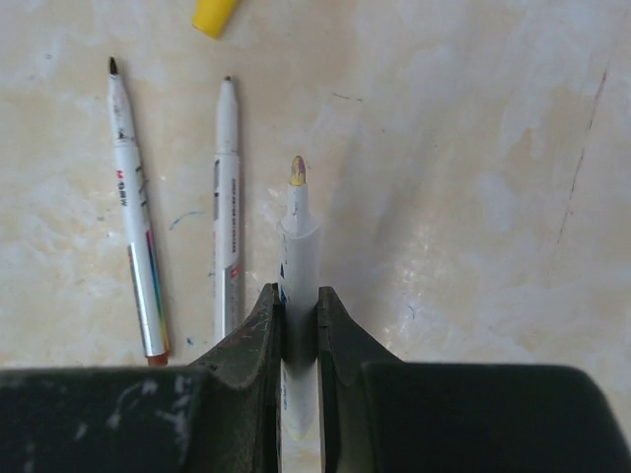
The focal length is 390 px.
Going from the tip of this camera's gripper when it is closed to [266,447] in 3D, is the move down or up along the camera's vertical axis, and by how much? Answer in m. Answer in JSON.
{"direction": "down", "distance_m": 0.017}

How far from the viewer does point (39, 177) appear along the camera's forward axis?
0.174 metres

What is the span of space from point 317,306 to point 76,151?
13.1cm

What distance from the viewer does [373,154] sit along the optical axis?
0.158 metres

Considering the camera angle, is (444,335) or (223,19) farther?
(444,335)

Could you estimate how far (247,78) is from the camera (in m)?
0.157

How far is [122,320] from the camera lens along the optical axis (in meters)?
0.183

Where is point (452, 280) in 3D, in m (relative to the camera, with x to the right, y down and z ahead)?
(0.058, 0.017, 0.165)

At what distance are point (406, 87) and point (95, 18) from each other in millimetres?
132

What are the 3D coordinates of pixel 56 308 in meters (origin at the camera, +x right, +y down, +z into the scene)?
(-0.125, 0.034, 0.185)

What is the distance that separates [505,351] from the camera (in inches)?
6.61

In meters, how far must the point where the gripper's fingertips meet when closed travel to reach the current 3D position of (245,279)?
0.037

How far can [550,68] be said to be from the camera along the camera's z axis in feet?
0.479

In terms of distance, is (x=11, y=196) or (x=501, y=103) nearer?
(x=501, y=103)

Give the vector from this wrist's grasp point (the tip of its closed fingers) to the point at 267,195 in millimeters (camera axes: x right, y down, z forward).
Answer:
(-17, -39, 16)

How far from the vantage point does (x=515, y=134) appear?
0.152 m

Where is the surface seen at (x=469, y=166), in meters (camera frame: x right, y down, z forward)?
(0.062, -0.030, 0.155)

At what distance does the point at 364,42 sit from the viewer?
0.494 feet

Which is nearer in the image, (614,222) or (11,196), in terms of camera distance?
(614,222)

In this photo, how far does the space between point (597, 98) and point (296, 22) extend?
4.74 inches

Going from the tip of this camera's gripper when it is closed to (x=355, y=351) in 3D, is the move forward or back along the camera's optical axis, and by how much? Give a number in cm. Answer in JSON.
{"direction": "back", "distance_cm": 6.5}

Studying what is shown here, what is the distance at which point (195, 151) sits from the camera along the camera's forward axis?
16.5cm

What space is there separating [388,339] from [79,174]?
0.515ft

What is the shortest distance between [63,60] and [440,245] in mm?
178

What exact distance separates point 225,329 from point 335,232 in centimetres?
6.4
